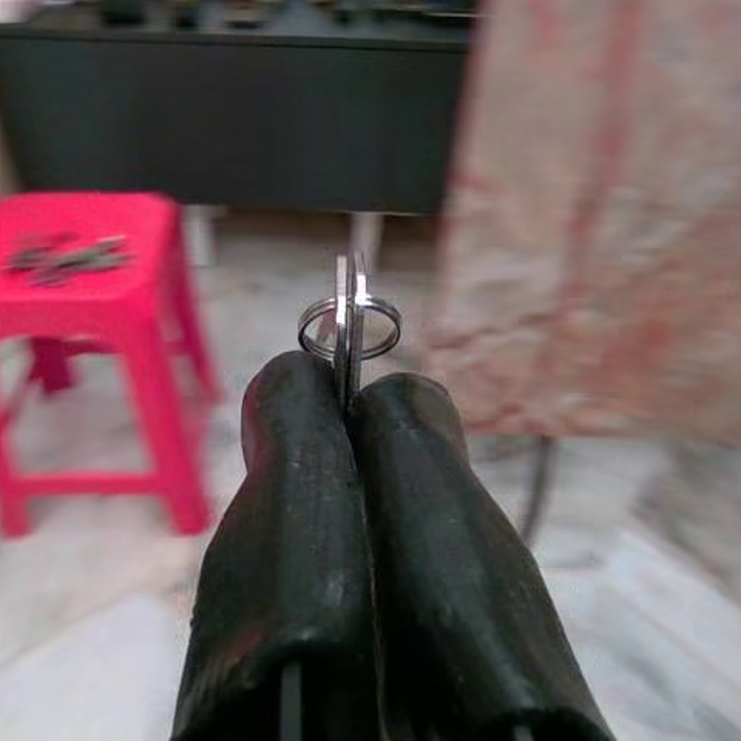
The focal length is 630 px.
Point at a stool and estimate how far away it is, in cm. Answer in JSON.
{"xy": [128, 320], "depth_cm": 75.0}
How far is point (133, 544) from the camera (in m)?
0.963
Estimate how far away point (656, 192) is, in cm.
63.5
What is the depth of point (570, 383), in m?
0.799
